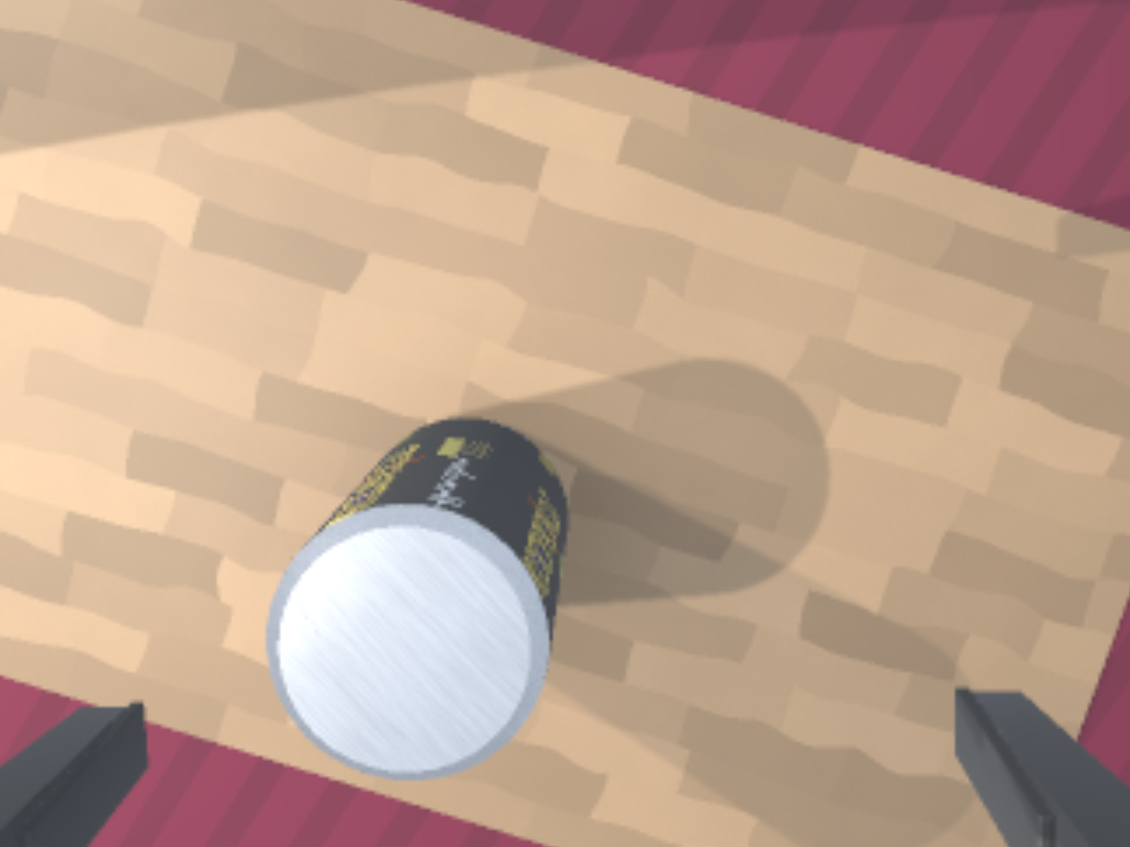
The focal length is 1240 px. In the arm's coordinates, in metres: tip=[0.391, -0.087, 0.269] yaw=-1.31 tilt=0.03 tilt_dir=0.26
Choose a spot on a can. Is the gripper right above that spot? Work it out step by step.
Can: at (425, 603)
Spot straight below the gripper: (590, 397)
Gap right in the picture ≈ -0.036 m
Gap up in the picture ≈ -0.027 m
Picture right, in the arm's axes = (cos(yaw), sin(yaw)) = (cos(-1.31), sin(-1.31)) = (0.258, -0.966)
Picture up, in the arm's axes = (-sin(yaw), cos(yaw)) = (0.966, 0.258)
Move = gap right × picture right + gap up × picture up = -0.036 × (0.258, -0.966) + (-0.027) × (0.966, 0.258) = (-0.035, 0.028) m
Goal = tip + move = (0.391, -0.087) + (-0.035, 0.028) = (0.356, -0.059) m
Distance to move = √((-0.035)² + 0.028²) = 0.045 m
Lined up (within 0.02 m)? 0.045 ≥ 0.02, so no
